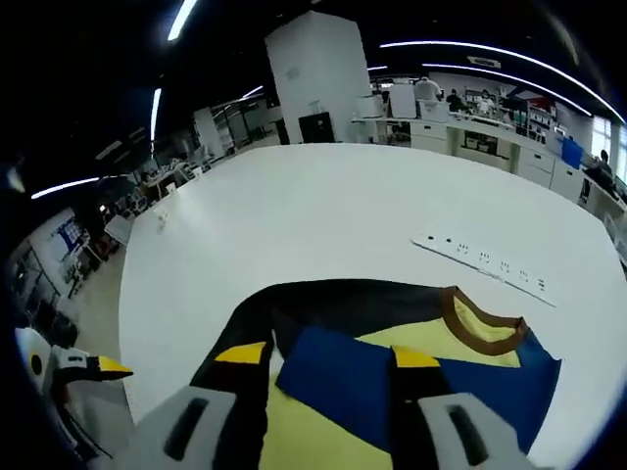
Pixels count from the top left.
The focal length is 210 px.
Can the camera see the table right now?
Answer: yep
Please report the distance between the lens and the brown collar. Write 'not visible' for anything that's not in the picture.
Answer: About 8 inches.
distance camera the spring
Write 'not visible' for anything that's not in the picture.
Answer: not visible
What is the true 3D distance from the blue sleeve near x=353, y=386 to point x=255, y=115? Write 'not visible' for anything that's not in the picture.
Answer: The distance is about 264 inches.
